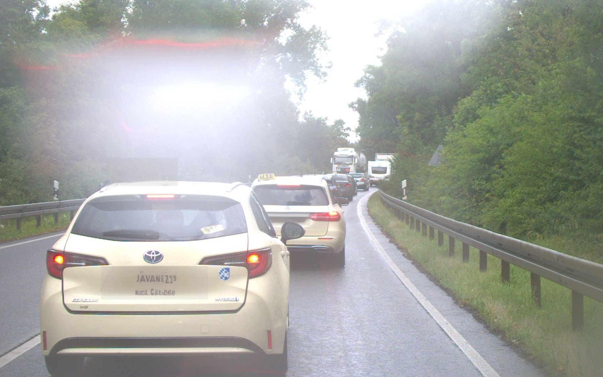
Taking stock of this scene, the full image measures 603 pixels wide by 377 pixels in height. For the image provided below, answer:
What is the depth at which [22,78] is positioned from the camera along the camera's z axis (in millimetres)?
46725

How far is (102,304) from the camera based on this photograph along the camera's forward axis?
7.70 meters

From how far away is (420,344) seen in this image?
1060 centimetres

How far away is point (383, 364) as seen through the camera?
371 inches

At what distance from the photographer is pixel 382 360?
9582 mm

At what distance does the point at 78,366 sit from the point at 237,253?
1348 mm

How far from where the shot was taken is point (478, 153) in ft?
118

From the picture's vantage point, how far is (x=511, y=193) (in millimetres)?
31103

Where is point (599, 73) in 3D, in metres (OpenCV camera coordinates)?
(7.00, -2.68, 27.64)

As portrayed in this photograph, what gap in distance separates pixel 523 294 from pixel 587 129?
427 inches

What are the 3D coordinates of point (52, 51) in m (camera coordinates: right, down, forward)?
(-9.67, -5.28, 45.92)

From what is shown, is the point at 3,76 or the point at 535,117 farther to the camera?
the point at 3,76

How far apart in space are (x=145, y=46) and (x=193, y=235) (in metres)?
50.3

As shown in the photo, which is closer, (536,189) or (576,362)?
(576,362)

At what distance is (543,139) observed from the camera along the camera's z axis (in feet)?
88.9

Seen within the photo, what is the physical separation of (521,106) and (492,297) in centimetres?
2314

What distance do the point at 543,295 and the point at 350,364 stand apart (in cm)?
371

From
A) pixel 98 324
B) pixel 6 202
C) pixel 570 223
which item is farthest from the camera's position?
pixel 6 202

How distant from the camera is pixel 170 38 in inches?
2588

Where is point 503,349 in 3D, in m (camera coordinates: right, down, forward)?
(1.75, 1.39, 10.23)

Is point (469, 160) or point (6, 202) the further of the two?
point (469, 160)

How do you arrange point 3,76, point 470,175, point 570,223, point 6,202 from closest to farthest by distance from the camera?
point 570,223 < point 6,202 < point 470,175 < point 3,76

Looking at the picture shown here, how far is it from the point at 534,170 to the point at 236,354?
20.5 m
